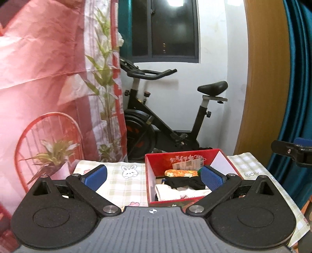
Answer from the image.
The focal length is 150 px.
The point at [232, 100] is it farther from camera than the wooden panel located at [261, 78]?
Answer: Yep
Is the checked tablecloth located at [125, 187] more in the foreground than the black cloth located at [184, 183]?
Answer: Nope
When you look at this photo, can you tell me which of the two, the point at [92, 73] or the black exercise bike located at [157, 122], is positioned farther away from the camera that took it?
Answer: The black exercise bike located at [157, 122]
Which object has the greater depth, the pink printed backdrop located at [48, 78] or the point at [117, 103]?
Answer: The point at [117, 103]
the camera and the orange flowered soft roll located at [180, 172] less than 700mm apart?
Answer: Yep
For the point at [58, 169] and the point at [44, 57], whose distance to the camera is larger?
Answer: The point at [58, 169]
